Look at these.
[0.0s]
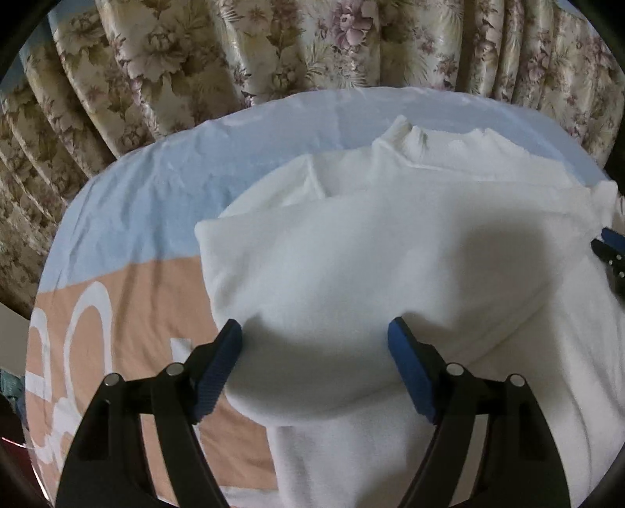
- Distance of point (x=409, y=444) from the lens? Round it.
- 8 cm
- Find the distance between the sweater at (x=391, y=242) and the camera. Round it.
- 13 cm
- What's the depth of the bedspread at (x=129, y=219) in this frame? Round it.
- 20 cm
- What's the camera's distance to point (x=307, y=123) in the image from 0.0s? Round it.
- 24 cm
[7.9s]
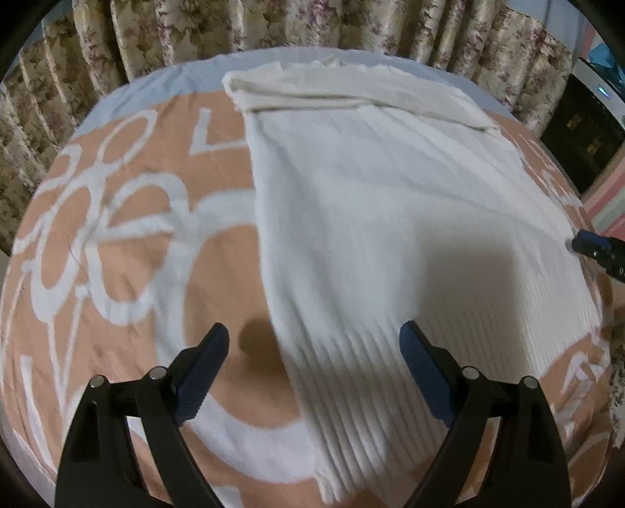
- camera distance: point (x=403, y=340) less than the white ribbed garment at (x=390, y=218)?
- Yes
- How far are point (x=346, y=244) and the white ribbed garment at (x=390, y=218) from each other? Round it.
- 4 cm
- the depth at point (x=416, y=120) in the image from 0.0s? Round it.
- 23 cm
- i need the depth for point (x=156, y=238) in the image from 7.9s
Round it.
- 15 cm
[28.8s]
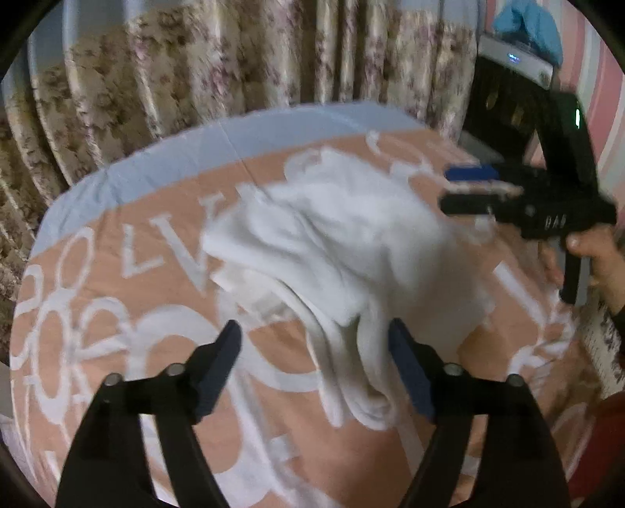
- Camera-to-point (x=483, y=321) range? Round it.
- 20 cm
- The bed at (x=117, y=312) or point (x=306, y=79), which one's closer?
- The bed at (x=117, y=312)
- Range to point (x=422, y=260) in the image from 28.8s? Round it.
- 18 cm
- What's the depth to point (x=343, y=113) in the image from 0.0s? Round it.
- 24 cm
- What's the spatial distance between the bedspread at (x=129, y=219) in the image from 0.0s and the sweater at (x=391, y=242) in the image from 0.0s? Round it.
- 25 cm
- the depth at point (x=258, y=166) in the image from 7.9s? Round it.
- 18 cm
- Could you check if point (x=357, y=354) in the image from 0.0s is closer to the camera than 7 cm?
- No
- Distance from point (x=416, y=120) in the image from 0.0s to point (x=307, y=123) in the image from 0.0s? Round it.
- 13 cm
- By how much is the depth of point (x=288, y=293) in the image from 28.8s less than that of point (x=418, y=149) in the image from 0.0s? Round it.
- 3 cm
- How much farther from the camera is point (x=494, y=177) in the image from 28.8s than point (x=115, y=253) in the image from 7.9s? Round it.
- 3 cm
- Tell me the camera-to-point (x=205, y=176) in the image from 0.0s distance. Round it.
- 21 cm
